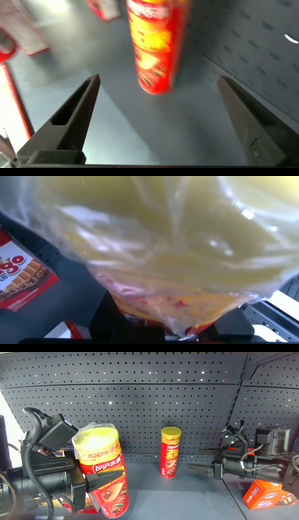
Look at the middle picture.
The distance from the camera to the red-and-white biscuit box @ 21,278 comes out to 0.26 metres.
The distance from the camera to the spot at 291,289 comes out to 0.44 metres.
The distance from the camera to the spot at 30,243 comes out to 0.29 metres.
